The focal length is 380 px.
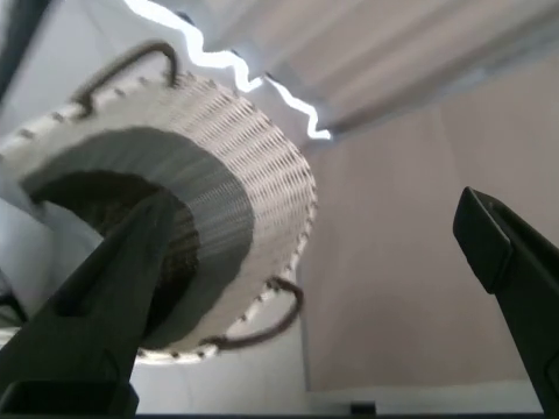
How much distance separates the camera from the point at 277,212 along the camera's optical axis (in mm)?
682

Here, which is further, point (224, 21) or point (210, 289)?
point (224, 21)

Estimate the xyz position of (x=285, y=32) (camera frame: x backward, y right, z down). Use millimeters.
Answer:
(-1173, 20, -552)

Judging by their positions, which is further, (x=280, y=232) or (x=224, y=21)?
(x=224, y=21)

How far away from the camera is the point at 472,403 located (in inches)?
32.19

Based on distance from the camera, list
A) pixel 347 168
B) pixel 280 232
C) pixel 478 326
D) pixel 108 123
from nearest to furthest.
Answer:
pixel 108 123
pixel 280 232
pixel 478 326
pixel 347 168

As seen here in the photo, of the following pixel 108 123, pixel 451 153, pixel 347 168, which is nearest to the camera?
pixel 108 123

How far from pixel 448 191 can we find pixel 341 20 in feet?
1.993

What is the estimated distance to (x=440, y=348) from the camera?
0.871 m

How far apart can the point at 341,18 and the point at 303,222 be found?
0.799 metres

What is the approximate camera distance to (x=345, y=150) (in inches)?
48.95

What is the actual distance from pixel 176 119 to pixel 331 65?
34.63 inches

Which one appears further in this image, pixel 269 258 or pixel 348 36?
pixel 348 36

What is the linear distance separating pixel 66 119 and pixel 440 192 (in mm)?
886

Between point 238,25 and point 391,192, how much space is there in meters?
0.679

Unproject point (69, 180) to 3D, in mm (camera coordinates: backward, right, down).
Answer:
(-623, -344, -47)

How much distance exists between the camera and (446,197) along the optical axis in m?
0.976

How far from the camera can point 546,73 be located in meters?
0.914

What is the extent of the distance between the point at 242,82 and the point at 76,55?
0.546 meters

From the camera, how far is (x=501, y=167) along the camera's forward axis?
912mm

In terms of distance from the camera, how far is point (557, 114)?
34.24 inches

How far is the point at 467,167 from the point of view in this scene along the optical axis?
3.172 ft

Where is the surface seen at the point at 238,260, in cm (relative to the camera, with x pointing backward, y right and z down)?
(-68.1, -7.4, 9.1)
